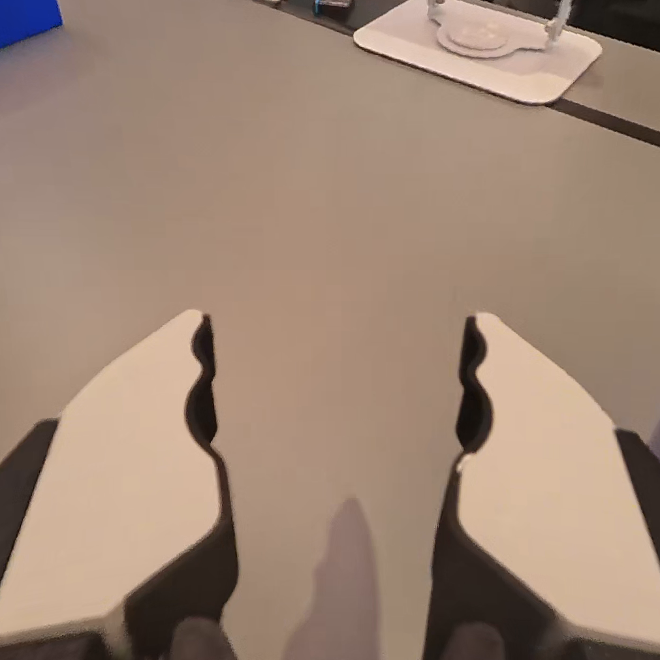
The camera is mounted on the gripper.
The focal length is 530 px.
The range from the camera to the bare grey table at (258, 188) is 41.3 cm.
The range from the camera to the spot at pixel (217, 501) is 7.4 cm.
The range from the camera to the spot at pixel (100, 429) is 8.8 cm.
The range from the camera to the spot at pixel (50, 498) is 7.5 cm.
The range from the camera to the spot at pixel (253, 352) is 31.3 cm.
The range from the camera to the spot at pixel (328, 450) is 27.2 cm.
